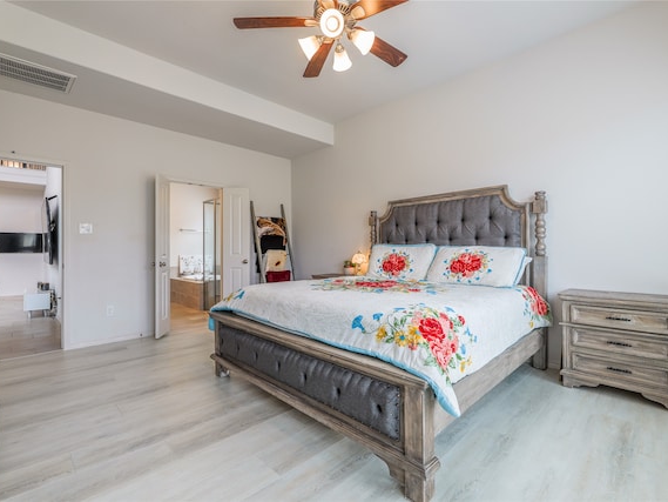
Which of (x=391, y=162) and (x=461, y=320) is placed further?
(x=391, y=162)

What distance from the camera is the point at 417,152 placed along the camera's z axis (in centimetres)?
384

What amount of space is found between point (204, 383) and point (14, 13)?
10.2 ft

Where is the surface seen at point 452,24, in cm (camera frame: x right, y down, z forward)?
(97, -184, 266)

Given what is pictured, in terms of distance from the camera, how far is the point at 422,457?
134 centimetres

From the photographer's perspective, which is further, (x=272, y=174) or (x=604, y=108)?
(x=272, y=174)

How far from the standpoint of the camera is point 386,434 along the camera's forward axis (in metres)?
1.48

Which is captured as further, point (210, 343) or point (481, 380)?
point (210, 343)

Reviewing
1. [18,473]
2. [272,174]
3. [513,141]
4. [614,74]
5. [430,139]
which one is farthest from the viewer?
[272,174]

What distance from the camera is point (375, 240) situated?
166 inches

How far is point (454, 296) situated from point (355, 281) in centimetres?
104

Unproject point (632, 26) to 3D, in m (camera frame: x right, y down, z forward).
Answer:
(2.27, -1.71, 2.45)

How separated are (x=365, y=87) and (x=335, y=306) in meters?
2.86

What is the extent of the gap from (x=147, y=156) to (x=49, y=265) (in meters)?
3.56

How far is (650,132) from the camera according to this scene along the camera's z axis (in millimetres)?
2379

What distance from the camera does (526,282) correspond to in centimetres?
296

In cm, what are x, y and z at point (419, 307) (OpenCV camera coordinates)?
(43, 28, 162)

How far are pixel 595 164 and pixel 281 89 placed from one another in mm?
3164

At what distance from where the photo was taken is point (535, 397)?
2272 mm

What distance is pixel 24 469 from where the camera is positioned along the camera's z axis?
1.63 m

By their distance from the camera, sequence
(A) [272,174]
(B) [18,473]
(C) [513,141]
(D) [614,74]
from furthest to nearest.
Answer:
(A) [272,174] → (C) [513,141] → (D) [614,74] → (B) [18,473]

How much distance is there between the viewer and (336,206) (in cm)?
486

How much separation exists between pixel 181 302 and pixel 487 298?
236 inches
